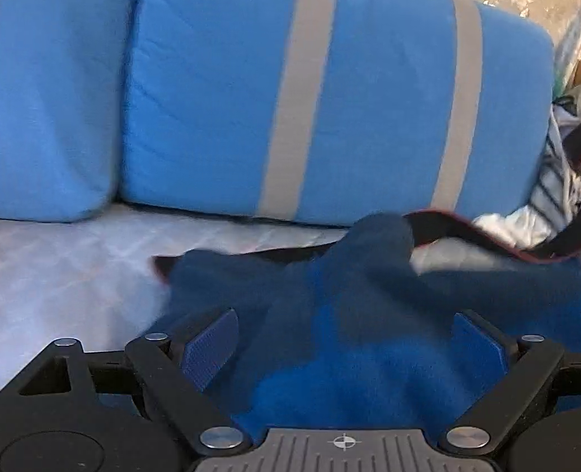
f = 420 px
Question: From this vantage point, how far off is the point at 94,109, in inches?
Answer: approximately 15.5 inches

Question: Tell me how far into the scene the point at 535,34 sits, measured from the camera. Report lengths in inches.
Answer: approximately 19.0 inches

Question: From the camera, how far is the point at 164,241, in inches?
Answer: approximately 17.2 inches

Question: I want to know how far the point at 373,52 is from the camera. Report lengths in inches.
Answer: approximately 16.9 inches

